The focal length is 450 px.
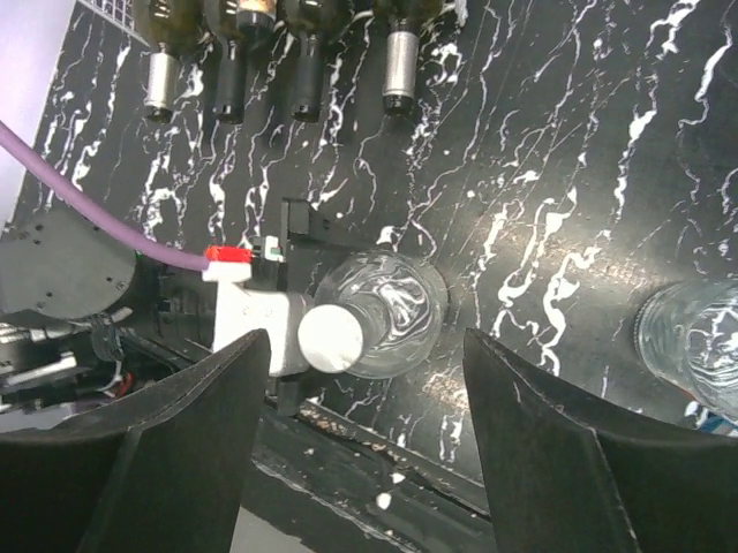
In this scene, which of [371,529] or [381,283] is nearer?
[381,283]

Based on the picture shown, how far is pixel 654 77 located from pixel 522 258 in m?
0.192

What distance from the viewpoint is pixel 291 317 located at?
22.3 centimetres

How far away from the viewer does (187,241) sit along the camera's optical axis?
0.538 m

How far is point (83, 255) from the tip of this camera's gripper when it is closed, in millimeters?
163

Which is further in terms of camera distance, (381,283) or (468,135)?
(468,135)

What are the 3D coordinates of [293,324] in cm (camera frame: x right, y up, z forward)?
(-3.8, -2.2, 22.6)

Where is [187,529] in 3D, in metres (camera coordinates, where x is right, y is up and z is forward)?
(-0.034, -0.047, 0.084)

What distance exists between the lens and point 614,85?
400 mm

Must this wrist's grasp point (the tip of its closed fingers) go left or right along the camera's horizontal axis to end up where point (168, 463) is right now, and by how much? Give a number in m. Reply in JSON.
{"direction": "left", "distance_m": 0.033}

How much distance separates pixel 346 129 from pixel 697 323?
357 millimetres

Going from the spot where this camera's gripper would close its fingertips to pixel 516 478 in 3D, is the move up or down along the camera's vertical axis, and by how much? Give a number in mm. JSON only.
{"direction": "down", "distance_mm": 23}

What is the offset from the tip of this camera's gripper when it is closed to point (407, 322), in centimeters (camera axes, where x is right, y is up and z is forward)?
(2.6, -0.6, 14.0)

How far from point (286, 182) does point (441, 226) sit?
7.07 inches

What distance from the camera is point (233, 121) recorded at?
47.3 centimetres

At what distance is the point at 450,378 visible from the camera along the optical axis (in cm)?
43.7

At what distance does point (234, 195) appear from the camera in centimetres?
52.0

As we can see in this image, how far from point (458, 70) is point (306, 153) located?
0.178 m

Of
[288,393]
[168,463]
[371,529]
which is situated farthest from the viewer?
[371,529]

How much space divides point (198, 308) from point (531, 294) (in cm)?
28.8

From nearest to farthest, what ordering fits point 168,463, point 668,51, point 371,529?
1. point 168,463
2. point 668,51
3. point 371,529

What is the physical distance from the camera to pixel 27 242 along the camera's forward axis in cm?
21.8

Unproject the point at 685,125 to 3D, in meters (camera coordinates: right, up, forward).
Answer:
(0.270, 0.133, 0.382)

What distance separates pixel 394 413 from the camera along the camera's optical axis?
1.487ft

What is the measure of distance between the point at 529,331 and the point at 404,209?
169 mm

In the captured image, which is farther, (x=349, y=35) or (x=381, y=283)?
(x=349, y=35)

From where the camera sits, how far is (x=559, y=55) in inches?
16.35
